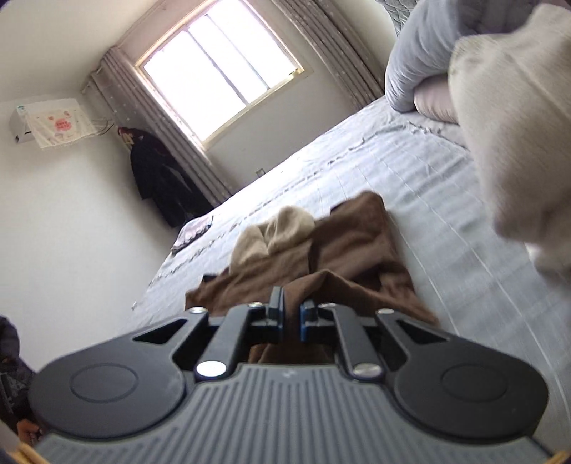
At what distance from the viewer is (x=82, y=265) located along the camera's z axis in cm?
147.2

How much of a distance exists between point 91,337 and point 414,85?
2.12 metres

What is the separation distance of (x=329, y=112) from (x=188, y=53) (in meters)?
1.65

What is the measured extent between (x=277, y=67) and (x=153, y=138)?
1.48 metres

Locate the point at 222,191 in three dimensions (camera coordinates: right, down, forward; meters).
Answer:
(-0.696, -0.424, 2.655)

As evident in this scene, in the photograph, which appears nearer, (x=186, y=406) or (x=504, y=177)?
(x=186, y=406)

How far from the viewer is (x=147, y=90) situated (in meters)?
2.18

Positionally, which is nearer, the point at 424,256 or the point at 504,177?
the point at 504,177

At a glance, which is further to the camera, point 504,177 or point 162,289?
point 162,289

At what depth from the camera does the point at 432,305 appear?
0.910ft

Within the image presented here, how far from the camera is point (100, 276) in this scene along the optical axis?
5.209ft

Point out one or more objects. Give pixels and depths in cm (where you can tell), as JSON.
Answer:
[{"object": "large whitish blurred cloth", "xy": [516, 124]}, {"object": "bedspread", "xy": [410, 171], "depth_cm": 55.6}, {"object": "wall air conditioner", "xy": [43, 121]}]

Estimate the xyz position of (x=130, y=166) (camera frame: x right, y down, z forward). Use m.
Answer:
(-1.694, -0.697, 2.391)

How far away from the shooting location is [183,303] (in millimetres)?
798

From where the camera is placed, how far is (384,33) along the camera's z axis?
1.57 metres

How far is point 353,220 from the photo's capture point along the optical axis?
465 mm

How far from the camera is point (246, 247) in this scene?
68.0 centimetres

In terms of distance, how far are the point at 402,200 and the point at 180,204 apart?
2434 mm
